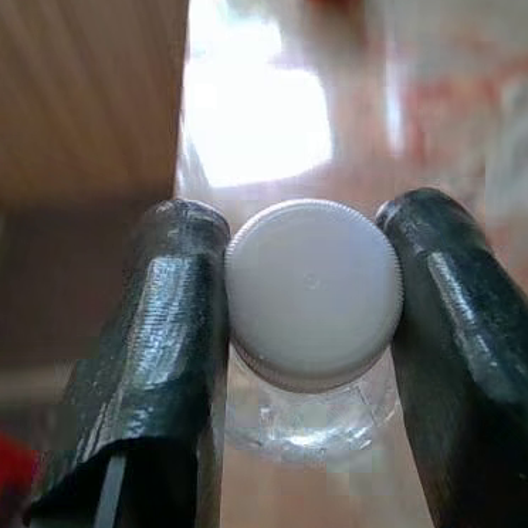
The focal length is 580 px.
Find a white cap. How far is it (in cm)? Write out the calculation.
Pixel: (312, 271)
Edges: (313, 200), (313, 391)
Span in the image = 391 - 200 = 191 px
Real span ~ 2.8 cm
Depth = focal length * real span / span in the image = 580 * 2.8 / 191 = 8.5 cm
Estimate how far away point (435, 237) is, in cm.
8.1
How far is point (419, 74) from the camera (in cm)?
44.5
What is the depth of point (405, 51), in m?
0.47
